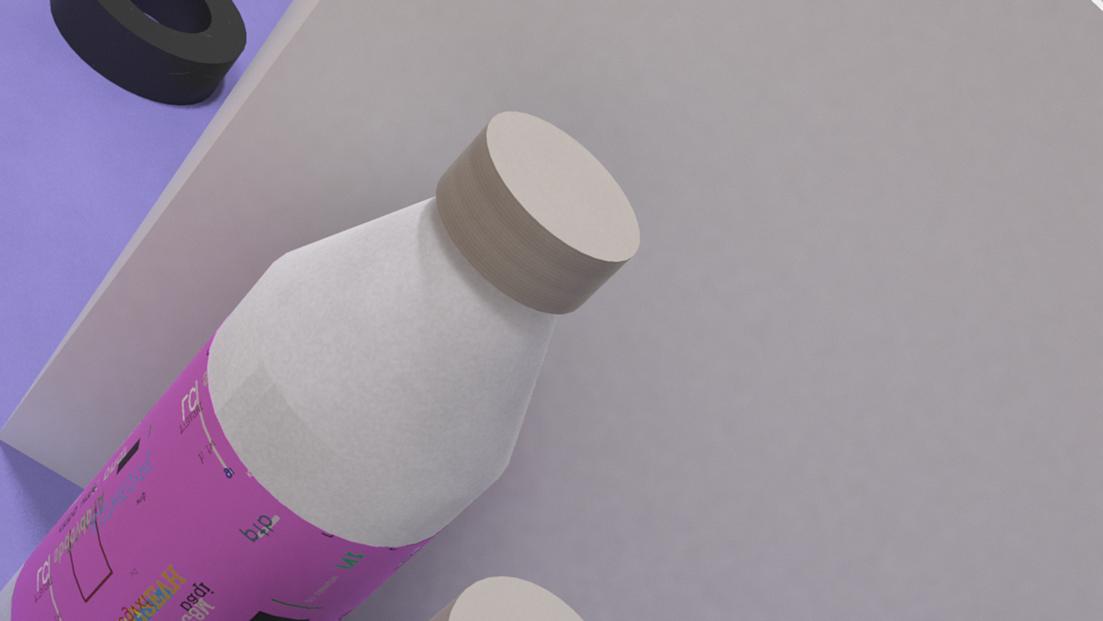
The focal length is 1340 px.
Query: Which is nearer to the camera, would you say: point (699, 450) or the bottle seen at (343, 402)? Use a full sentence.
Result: Between point (699, 450) and the bottle seen at (343, 402), the one closer to the camera is the bottle seen at (343, 402).
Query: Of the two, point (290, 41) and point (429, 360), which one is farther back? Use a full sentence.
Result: Of point (290, 41) and point (429, 360), the more distant from the viewpoint is point (290, 41).
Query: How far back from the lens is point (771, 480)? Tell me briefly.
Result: The depth at point (771, 480) is 284 mm.
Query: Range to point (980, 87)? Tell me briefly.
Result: The camera is separated from point (980, 87) by 229 mm.
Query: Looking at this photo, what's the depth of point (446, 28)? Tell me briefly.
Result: Point (446, 28) lies at roughly 233 mm from the camera.
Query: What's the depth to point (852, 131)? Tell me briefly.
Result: The distance between the lens and point (852, 131) is 236 mm.
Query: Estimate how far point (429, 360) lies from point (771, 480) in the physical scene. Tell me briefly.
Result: The estimated distance from point (429, 360) to point (771, 480) is 107 mm.
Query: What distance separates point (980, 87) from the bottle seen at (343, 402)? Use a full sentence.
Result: Taking depth into account, point (980, 87) and the bottle seen at (343, 402) are 120 mm apart.
